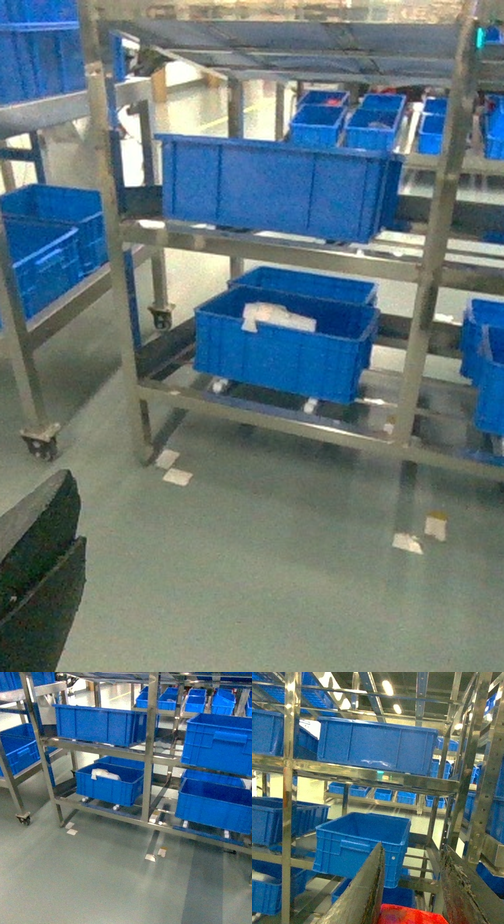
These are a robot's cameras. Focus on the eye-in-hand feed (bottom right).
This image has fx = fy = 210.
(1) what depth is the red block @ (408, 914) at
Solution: Roughly 0.085 meters from the viewpoint.
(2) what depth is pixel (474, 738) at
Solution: Roughly 0.692 meters from the viewpoint.
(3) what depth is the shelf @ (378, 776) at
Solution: Roughly 0.769 meters from the viewpoint.
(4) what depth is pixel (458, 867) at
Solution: Roughly 0.076 meters from the viewpoint.
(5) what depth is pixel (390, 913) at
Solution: Roughly 0.086 meters from the viewpoint.
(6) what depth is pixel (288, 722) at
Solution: Roughly 0.811 meters from the viewpoint.
